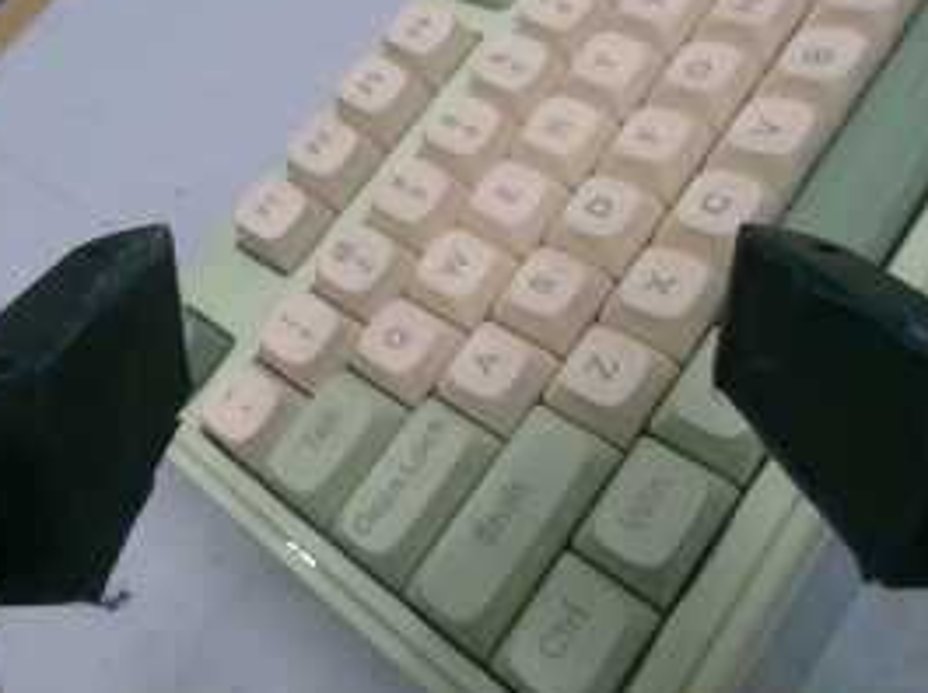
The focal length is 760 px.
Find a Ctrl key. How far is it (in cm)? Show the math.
Position in the image: (579, 635)
Edges: (526, 614), (622, 678)
Size in the image = √((622 - 526)² + (678 - 614)²) = 115 px
True size ≈ 1.6 cm
Depth = focal length × true size / size in the image = 760 × 1.6 / 115 = 10.6 cm
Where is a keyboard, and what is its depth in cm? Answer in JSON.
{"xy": [667, 71], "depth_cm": 15.6}
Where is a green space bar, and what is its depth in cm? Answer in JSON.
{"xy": [884, 162], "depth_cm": 13.1}
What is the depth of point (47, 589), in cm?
7.6
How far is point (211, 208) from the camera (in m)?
0.239
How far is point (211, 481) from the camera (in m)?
0.155
